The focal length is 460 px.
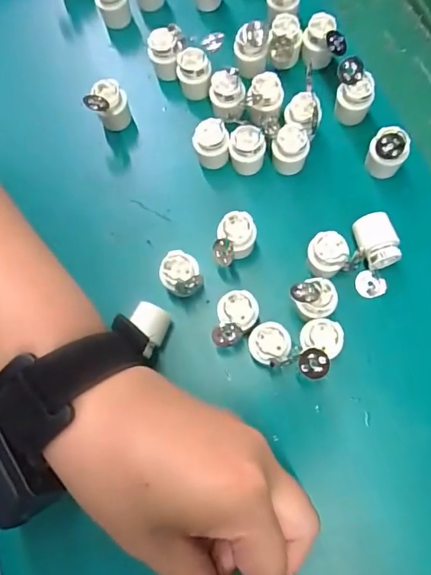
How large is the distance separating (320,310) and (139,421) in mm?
108

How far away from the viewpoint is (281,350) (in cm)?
23.3

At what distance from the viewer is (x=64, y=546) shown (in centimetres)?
24.5

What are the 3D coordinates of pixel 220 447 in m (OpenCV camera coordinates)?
(0.002, 0.064, 0.182)

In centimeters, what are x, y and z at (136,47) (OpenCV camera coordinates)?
(-5.8, -17.5, 33.3)

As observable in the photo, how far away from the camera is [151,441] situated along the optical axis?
180 mm

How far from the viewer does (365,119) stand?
0.292 metres

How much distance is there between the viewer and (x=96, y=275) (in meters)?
0.282

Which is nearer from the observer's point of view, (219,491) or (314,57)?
(219,491)

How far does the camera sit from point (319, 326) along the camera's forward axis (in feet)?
0.766

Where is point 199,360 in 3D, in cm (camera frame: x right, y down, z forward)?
(-1.0, 4.4, 27.3)

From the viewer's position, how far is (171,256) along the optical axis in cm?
24.5

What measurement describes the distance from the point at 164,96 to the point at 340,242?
16.0 centimetres

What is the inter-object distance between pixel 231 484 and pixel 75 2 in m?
0.343

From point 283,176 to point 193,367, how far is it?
0.130m

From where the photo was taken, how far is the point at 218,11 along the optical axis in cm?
32.9

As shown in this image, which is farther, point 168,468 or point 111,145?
point 111,145

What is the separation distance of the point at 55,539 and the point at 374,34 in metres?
0.368

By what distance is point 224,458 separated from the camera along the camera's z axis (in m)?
0.178

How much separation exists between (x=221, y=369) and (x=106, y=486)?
113 millimetres

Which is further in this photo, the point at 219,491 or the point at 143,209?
the point at 143,209
